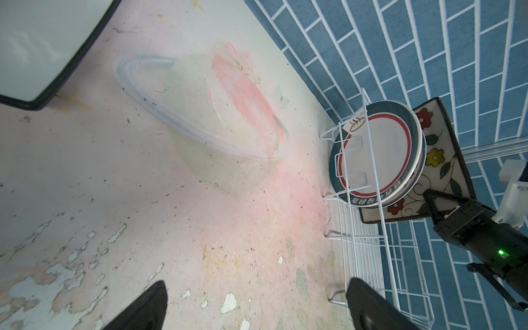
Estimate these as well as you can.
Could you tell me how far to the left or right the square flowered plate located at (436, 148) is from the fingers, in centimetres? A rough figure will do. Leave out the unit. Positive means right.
+33
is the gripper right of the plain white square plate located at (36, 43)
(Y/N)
Y.
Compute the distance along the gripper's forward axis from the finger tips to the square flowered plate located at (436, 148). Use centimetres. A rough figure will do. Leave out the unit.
26
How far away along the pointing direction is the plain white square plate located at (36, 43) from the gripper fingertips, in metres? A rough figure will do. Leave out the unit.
0.10
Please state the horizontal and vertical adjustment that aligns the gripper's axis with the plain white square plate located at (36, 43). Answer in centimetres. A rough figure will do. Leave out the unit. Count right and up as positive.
[-16, +11]
